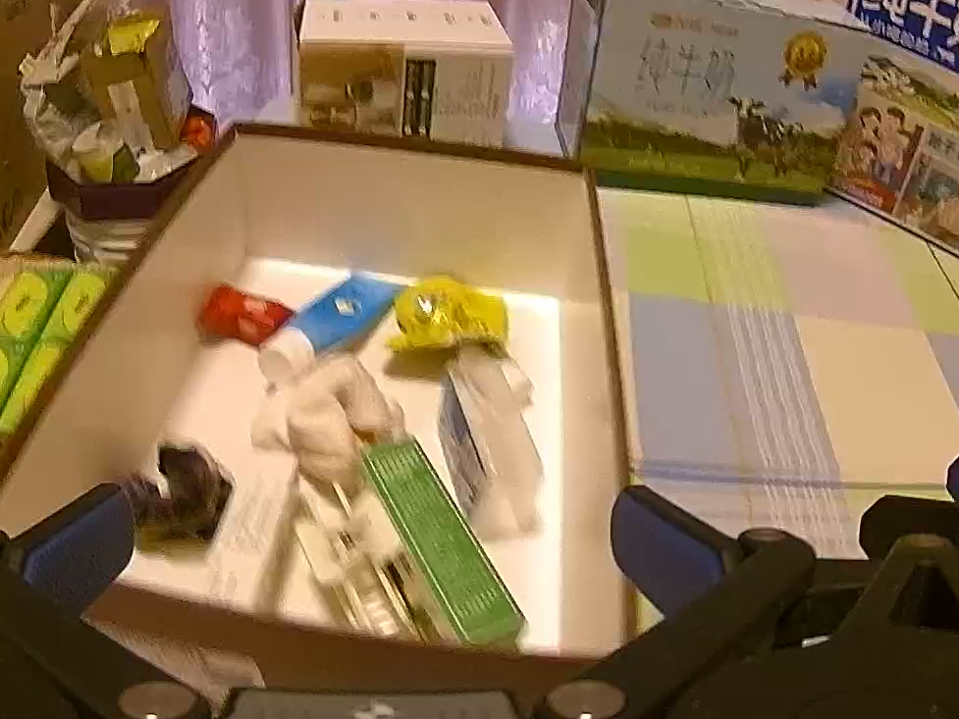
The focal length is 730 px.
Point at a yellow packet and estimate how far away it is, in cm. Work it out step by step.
Pixel: (448, 312)
Opposite edges: (393, 317), (509, 311)
Apparent size = sqrt((509 - 393)**2 + (317 - 311)**2) = 116 px
Actual size ~ 8.0 cm
Depth = focal length * actual size / apparent size = 730 * 8.0 / 116 = 50.3 cm
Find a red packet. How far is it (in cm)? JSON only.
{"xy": [243, 312], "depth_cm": 47.0}
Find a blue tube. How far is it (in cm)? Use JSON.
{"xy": [330, 325], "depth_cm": 46.5}
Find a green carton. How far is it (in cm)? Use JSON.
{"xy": [443, 560], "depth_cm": 30.2}
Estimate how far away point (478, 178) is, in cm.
47.9
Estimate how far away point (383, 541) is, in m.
0.318
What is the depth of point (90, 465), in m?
0.331
